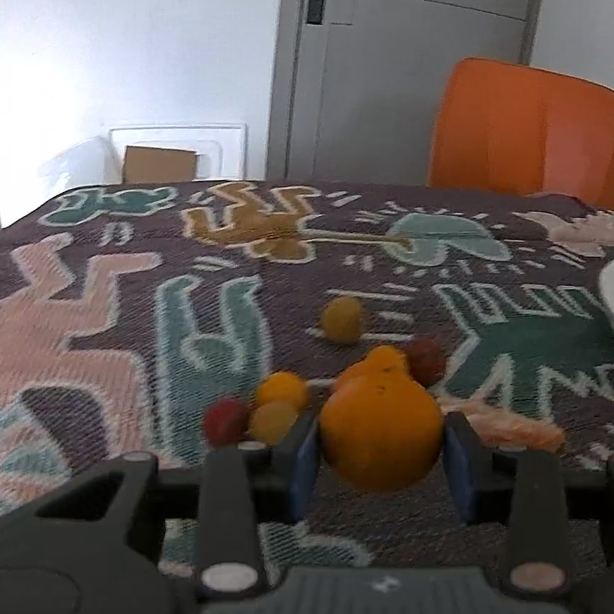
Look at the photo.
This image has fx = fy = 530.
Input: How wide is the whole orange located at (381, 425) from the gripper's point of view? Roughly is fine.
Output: ~3 centimeters.
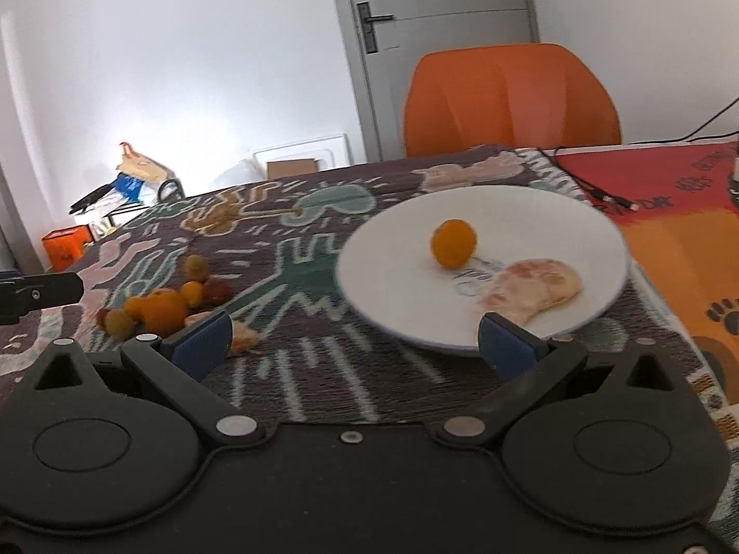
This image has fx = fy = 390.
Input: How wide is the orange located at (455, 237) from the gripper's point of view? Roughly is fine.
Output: ~4 centimeters.
